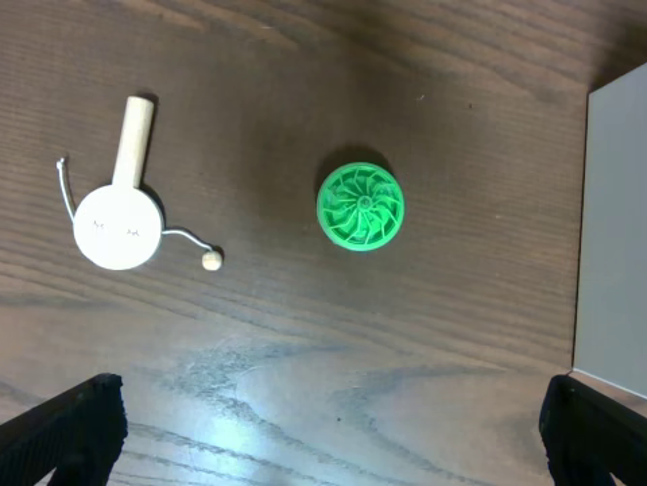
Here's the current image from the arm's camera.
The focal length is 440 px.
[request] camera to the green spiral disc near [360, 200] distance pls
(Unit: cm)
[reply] 25.2 cm, roughly.
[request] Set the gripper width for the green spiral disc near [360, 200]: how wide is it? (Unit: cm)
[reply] roughly 5.1 cm
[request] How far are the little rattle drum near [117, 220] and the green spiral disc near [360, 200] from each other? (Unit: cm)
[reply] Just about 14.4 cm.
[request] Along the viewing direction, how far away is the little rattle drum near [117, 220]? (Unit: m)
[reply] Estimated at 0.258 m.
